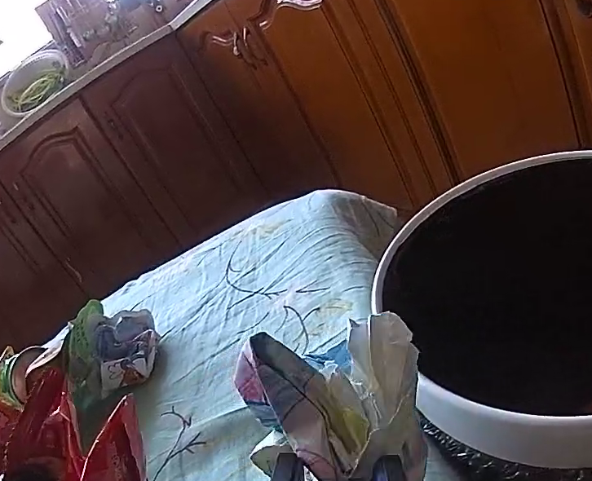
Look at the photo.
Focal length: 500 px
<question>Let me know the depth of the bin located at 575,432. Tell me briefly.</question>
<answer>Roughly 13.9 cm.</answer>
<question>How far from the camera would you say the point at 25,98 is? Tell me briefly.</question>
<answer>About 168.3 cm from the camera.</answer>
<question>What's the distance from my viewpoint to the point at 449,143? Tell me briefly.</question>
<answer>82.6 cm, roughly.</answer>
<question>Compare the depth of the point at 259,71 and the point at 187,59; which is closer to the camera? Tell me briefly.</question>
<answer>The point at 259,71.</answer>
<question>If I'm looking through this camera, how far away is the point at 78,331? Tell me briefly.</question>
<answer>Roughly 34.2 cm.</answer>
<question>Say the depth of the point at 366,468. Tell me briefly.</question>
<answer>11.2 cm or so.</answer>
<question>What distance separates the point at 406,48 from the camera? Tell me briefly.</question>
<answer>About 75.4 cm from the camera.</answer>
